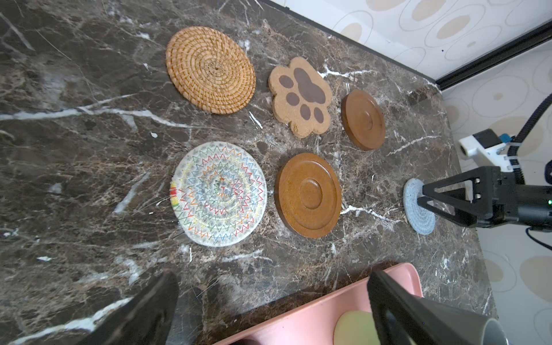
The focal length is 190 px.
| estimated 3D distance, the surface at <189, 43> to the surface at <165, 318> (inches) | 9.9 |
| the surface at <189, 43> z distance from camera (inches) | 8.9 |
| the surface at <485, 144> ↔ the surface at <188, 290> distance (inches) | 18.6 |
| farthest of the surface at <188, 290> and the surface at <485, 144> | surface at <485, 144> |
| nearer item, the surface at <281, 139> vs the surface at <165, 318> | surface at <165, 318> |
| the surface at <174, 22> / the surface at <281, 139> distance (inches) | 7.2 |
